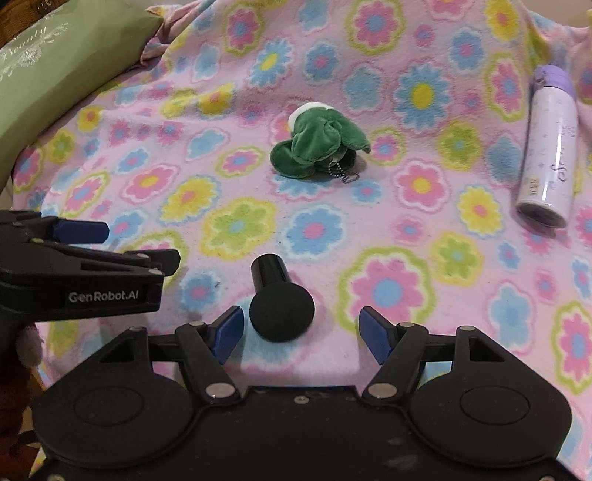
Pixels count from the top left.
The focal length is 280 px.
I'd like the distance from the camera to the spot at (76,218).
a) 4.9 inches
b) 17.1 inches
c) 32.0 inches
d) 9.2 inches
d
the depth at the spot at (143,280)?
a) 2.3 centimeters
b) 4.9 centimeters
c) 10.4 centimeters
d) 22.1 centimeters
c
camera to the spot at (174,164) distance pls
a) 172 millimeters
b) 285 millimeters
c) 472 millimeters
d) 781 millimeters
b
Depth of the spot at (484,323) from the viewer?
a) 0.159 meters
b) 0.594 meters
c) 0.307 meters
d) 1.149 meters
a
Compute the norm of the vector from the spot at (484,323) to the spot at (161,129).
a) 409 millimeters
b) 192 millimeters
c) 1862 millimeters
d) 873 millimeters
a
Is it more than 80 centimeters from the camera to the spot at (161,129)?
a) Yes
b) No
b
